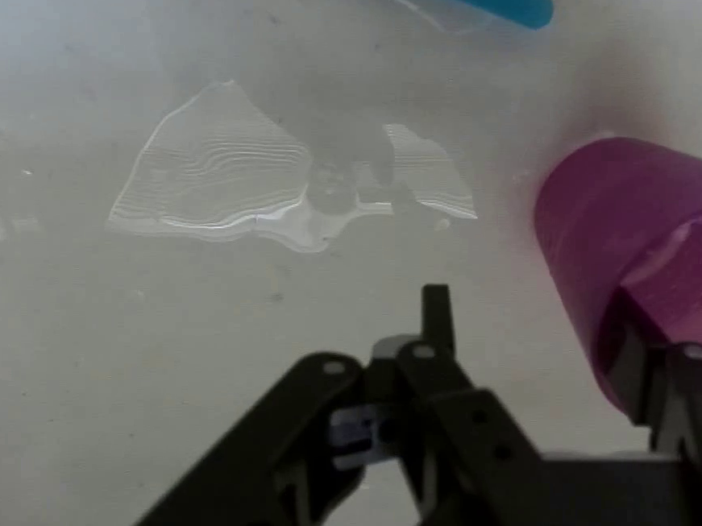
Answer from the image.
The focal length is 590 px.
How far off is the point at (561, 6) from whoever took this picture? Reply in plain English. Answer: Relative to the camera, the point at (561, 6) sits at a depth of 18.7 centimeters.
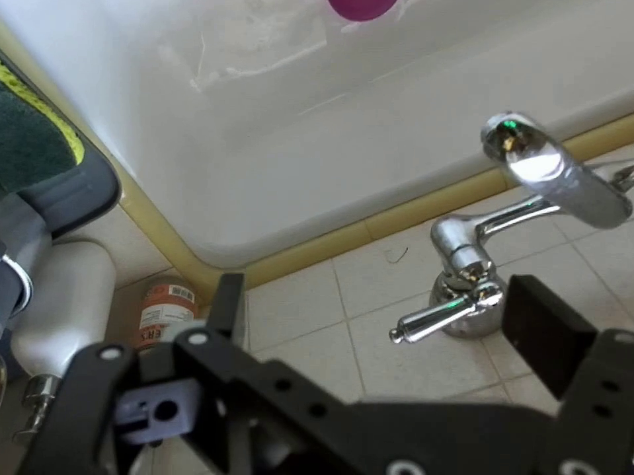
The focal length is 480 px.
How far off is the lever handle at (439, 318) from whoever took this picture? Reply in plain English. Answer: Relative to the camera, the lever handle at (439, 318) sits at a depth of 34.1 centimeters.
